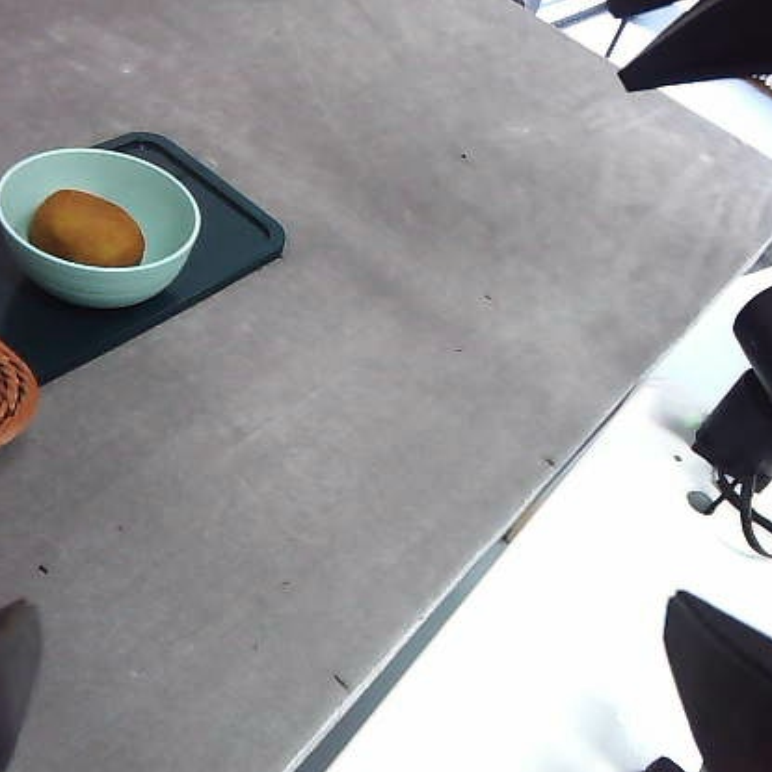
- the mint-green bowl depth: 56.8 centimeters
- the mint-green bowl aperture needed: 12.0 centimeters
